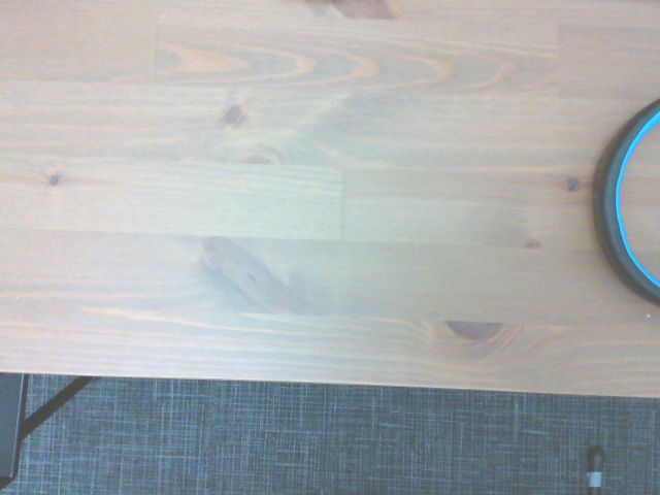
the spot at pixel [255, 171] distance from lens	0.39 m
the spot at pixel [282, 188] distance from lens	0.39 m
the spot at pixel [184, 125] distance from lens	0.39 m
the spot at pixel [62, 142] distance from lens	0.39 m
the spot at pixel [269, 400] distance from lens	1.14 m
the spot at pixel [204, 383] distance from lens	1.15 m
